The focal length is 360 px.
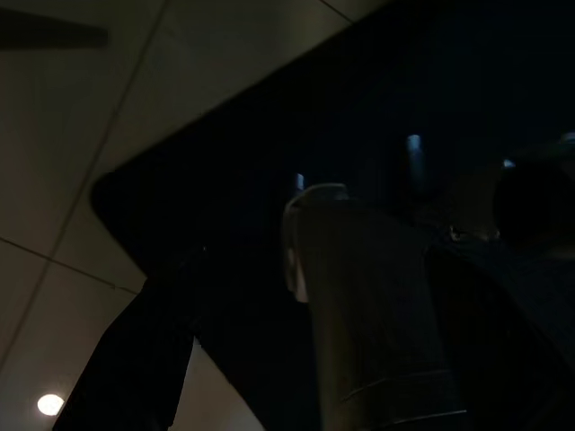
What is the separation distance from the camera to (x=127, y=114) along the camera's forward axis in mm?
537

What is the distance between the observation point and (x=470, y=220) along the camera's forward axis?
15.75 inches

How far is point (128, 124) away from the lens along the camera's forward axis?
0.541 metres

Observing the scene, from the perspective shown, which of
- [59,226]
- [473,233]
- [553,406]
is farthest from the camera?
[59,226]

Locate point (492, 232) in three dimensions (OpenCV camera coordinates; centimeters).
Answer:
(21.2, 1.5, 37.1)

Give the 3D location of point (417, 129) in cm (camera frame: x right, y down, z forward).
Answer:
(21.4, -14.7, 59.7)

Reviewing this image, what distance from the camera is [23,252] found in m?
0.583

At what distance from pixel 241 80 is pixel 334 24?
0.168 metres

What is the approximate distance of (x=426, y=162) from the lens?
0.612 metres

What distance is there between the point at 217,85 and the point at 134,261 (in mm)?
322

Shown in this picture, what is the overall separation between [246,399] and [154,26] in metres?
0.701

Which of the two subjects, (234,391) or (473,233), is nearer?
(473,233)

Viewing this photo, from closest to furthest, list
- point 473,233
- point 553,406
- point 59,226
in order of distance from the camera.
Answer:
point 553,406 → point 473,233 → point 59,226

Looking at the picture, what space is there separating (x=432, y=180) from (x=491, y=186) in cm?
27.1

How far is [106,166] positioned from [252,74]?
10.57 inches

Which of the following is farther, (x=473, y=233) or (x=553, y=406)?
(x=473, y=233)

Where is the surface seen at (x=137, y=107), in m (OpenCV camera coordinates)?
(-0.230, -0.167, 0.537)

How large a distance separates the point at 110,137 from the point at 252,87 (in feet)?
0.754

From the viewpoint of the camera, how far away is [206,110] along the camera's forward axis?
0.558 metres

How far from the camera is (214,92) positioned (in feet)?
1.814

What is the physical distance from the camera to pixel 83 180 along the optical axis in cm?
55.5

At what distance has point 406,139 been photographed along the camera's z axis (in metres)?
0.598

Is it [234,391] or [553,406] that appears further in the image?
[234,391]
